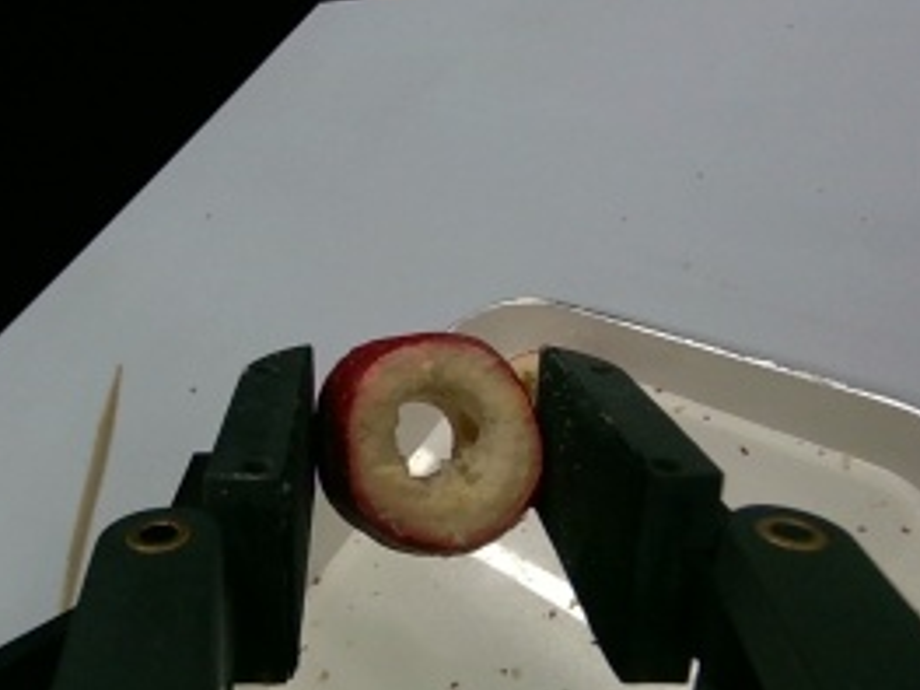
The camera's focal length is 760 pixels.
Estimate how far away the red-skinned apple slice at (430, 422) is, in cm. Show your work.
Real size ≈ 2.3 cm
Edge pixels: (430, 334), (430, 551)
Size in the image = 551 - 334 = 217 px
Distance = focal length · real size / size in the image = 760 · 2.3 / 217 = 8.1 cm
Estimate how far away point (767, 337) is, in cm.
20.7
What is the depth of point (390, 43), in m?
0.45
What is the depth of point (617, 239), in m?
0.26
